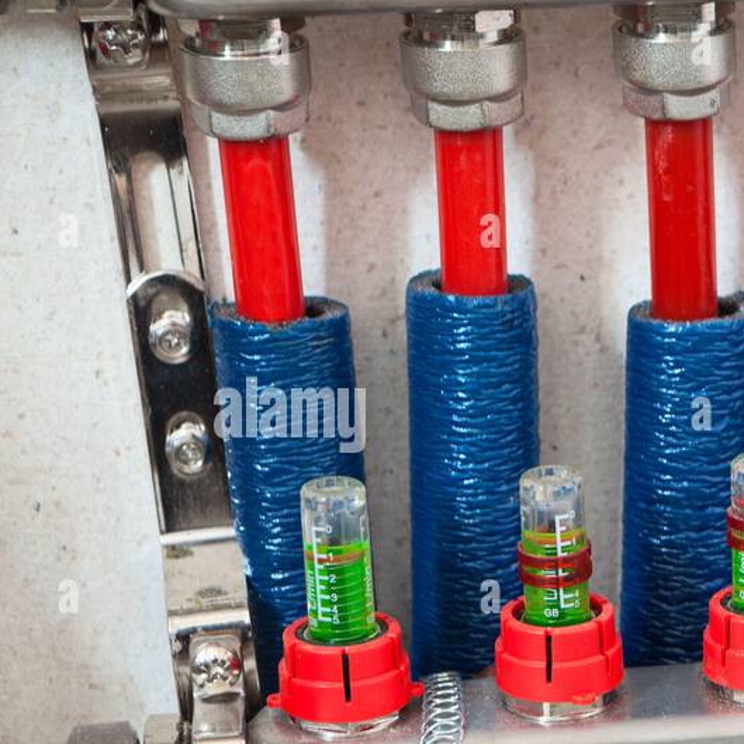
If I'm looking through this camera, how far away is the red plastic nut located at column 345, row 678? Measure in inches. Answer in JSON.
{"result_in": 35.9}
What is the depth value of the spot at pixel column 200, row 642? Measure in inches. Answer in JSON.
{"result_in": 36.8}
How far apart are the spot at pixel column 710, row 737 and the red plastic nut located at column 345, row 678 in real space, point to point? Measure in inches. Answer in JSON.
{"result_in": 3.6}
